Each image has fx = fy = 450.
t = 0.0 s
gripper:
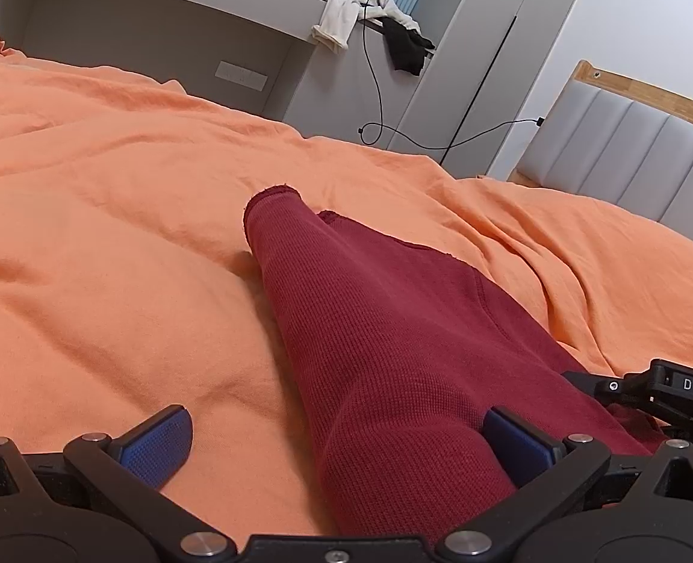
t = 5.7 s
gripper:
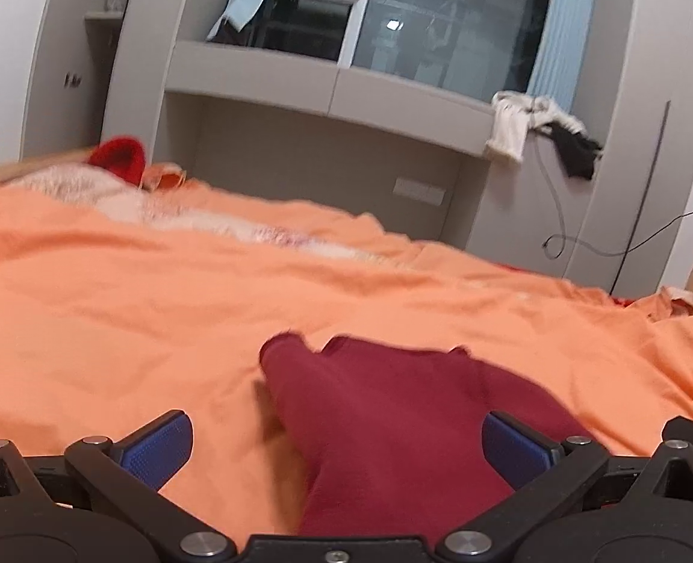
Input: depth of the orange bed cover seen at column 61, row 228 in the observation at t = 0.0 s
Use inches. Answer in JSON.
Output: {"value_in": 8.0}
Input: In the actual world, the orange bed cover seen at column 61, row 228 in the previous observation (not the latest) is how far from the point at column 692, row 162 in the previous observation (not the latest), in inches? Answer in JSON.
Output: {"value_in": 54.9}
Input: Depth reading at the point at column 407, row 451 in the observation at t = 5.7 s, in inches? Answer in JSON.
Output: {"value_in": 10.4}
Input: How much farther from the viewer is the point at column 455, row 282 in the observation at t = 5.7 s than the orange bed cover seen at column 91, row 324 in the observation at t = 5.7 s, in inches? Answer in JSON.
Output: {"value_in": 11.7}
